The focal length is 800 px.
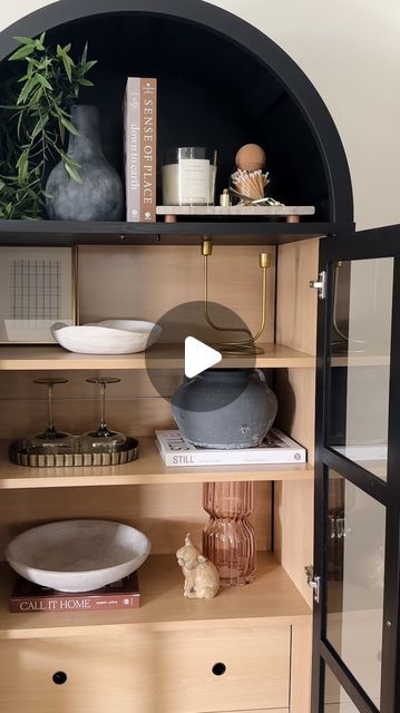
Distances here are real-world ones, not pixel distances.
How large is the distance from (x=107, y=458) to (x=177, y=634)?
0.36 metres

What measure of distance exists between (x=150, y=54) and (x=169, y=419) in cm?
75

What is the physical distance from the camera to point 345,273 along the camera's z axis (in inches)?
51.2

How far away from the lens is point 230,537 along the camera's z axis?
1635 millimetres

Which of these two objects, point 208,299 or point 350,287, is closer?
point 350,287

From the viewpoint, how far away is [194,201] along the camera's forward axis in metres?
1.38

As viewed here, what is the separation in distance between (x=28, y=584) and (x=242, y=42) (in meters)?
1.07

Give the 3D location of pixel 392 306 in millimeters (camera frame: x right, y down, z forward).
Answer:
(270, -70, 1115)

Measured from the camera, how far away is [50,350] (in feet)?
5.13

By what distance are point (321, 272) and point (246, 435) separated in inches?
13.2

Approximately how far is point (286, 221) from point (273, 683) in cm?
88

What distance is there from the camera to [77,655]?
148 cm

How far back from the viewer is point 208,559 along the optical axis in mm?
1637

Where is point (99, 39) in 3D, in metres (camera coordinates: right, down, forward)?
(-0.18, -0.58, 1.44)

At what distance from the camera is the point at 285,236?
1425mm

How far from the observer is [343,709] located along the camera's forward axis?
1.33 m

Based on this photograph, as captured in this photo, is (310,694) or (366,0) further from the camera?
(366,0)

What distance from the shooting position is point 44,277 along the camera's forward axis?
1.64 m

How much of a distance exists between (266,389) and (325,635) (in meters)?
0.46

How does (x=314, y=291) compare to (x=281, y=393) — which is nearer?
(x=314, y=291)

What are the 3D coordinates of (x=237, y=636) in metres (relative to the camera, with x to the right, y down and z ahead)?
(0.07, 0.54, 1.52)
